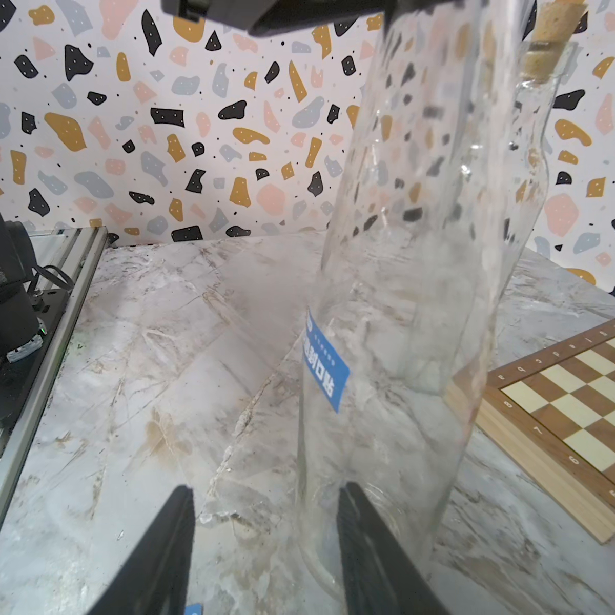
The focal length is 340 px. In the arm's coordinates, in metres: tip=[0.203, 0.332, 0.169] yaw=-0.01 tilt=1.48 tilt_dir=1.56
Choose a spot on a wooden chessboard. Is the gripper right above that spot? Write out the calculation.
Wooden chessboard: at (610, 413)
Going straight down, the gripper lands: below the image
Gap right in the image ≈ 0.278 m
Gap up in the image ≈ 0.141 m
Image right, in the arm's axes = (cos(yaw), sin(yaw)) = (cos(-0.01), sin(-0.01)) = (1.000, -0.010)
Image up, in the arm's axes = (-sin(yaw), cos(yaw)) = (0.010, 1.000)
Move = gap right × image right + gap up × image up = 0.278 × (1.000, -0.010) + 0.141 × (0.010, 1.000) = (0.279, 0.138) m
Target = tip + move = (0.203, 0.332) + (0.279, 0.138) = (0.482, 0.470) m
Distance to move = √(0.279² + 0.138²) = 0.311 m
Lined up (within 0.02 m)? 0.311 ≥ 0.02, so no
